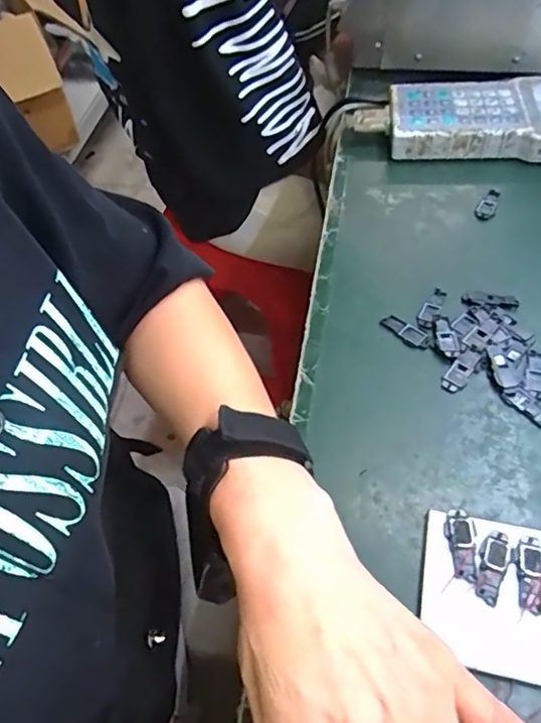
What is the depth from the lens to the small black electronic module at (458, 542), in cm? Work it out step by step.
Edge pixels: (459, 510), (460, 578)
Real size parallel to the image plane ≈ 3.9 cm
Apparent size = √((460 - 459)² + (578 - 510)²) = 68 px
Focal length ≈ 560 px
Depth = focal length · real size / apparent size = 560 · 3.9 / 68 = 32.1 cm
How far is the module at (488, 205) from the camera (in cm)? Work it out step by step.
Edge pixels: (496, 190), (480, 221)
Real size parallel to the image plane ≈ 3.1 cm
Apparent size = √((496 - 480)² + (221 - 190)²) = 35 px
Depth = focal length · real size / apparent size = 560 · 3.1 / 35 = 49.6 cm
